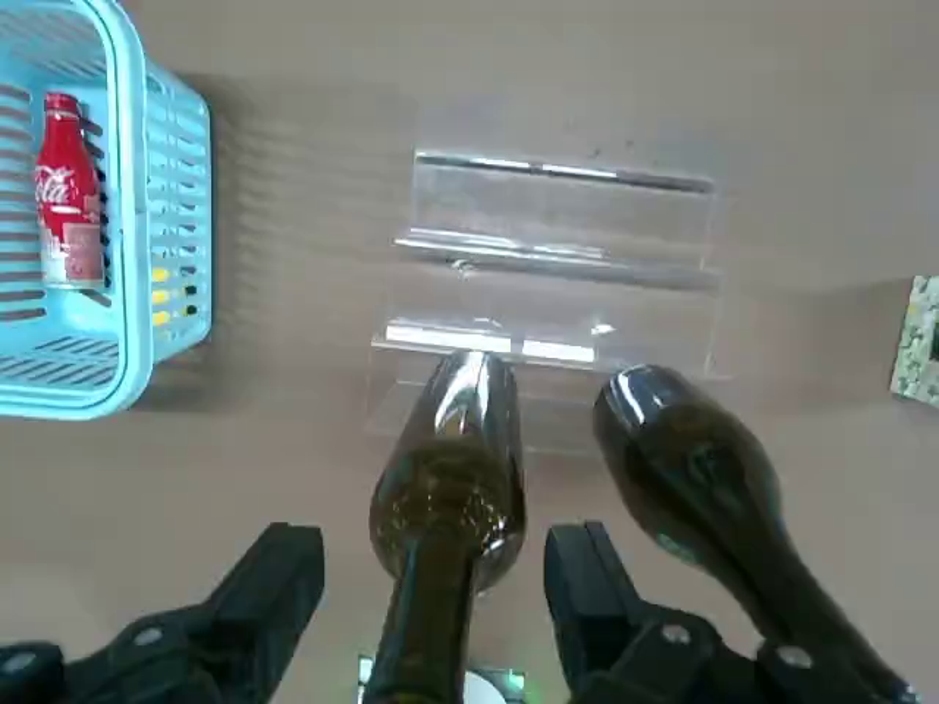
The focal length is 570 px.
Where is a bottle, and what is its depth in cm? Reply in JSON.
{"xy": [66, 176], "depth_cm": 53.7}
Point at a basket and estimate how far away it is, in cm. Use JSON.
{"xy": [79, 351], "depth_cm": 55.0}
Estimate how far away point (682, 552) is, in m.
0.28
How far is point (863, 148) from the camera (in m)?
0.54
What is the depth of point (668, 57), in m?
0.53
